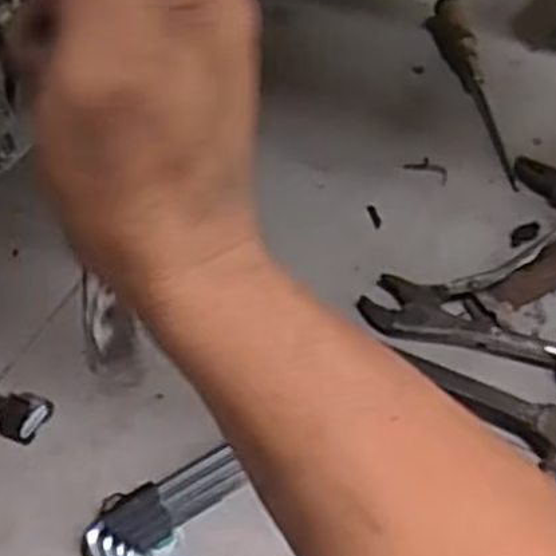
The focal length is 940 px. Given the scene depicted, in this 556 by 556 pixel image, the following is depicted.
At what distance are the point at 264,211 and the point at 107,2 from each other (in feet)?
2.454

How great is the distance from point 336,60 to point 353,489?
0.870 metres

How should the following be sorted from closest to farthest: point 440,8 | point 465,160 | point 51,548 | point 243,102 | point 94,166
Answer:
point 94,166 < point 243,102 < point 51,548 < point 465,160 < point 440,8

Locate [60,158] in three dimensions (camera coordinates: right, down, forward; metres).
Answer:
(-0.056, -0.031, 0.248)

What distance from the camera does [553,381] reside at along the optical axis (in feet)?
2.698

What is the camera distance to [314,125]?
40.81 inches

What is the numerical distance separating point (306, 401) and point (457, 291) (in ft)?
2.101

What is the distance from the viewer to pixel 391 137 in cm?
101.4

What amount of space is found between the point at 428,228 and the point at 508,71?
215 millimetres

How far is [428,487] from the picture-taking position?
269 mm

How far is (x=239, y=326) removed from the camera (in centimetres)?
27.2

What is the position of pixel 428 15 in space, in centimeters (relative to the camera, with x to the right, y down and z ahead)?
(17.6, -30.9, 109.4)

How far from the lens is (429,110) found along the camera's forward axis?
1.021 metres

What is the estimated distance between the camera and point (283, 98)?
1055 mm

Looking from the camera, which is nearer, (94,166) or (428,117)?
(94,166)

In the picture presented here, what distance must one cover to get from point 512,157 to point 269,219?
26.0cm

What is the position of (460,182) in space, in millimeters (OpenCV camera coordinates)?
(189, -99, 971)

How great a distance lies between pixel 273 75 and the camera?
107.7 centimetres

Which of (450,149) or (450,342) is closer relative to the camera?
(450,342)

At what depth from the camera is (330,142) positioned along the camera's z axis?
102.1 cm

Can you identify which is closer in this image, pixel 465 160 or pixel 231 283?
pixel 231 283

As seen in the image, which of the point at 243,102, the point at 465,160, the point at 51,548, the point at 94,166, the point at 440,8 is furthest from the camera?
the point at 440,8

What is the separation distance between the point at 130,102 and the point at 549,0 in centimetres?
95.4
